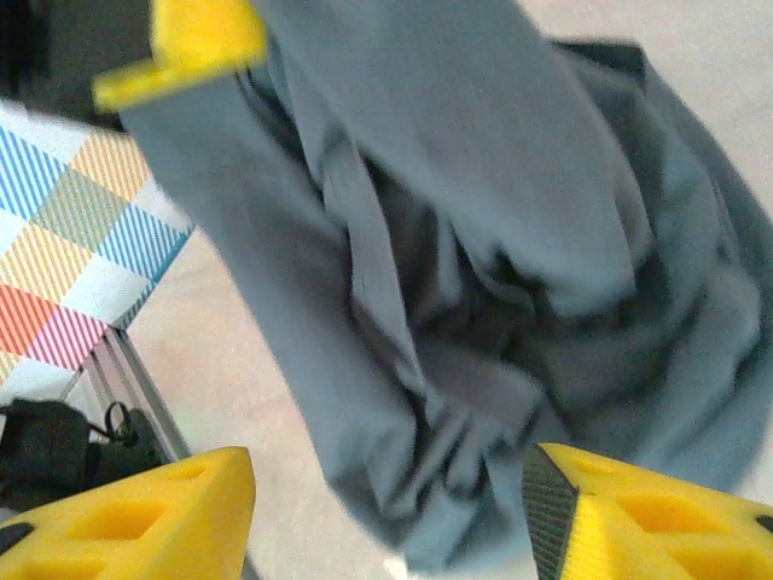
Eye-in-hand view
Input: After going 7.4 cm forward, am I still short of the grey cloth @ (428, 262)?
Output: Yes.
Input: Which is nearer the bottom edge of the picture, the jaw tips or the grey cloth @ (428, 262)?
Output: The jaw tips are nearer the bottom of the picture than the grey cloth @ (428, 262).
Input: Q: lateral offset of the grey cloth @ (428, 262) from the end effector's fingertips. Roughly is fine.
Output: Should be 0.02 m to the right.
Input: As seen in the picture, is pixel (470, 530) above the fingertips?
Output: No.
